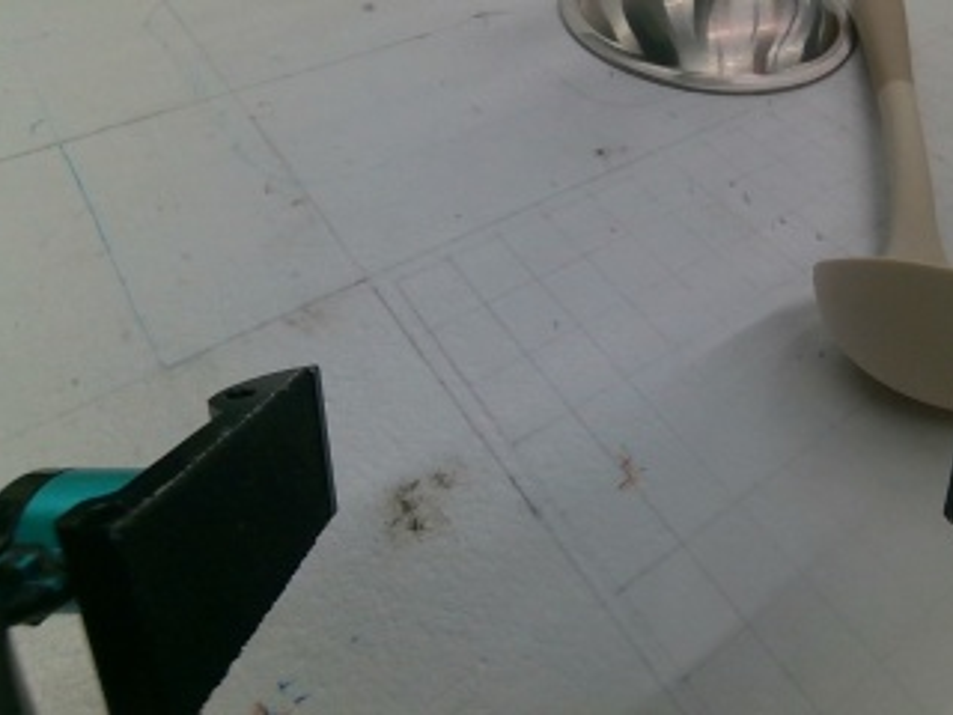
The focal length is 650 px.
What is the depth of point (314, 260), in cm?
21.4
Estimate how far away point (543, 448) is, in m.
0.179
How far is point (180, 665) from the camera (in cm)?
6.1
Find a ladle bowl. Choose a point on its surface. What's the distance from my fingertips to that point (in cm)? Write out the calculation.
Where the fingertips would meet: pixel (630, 400), depth: about 11.4 cm
Ladle bowl: pixel (707, 46), depth: about 29.8 cm
Ahead = object depth - fingertip depth = 29.8 - 11.4 = 18.4 cm
Right of the fingertips: about 5.2 cm
Down from the fingertips: about -15.2 cm
Distance = sqrt(ahead^2 + right^2 + down^2) = sqrt(18.4^2 + 5.2^2 + (-15.2)^2) = 24.4 cm
